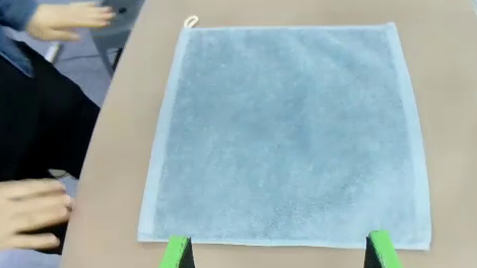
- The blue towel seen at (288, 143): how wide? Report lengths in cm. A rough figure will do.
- around 35 cm
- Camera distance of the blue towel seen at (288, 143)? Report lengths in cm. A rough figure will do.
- around 46 cm
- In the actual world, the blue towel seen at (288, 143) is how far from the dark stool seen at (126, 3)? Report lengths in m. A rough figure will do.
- around 1.23 m
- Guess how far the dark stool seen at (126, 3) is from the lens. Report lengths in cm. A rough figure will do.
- around 134 cm
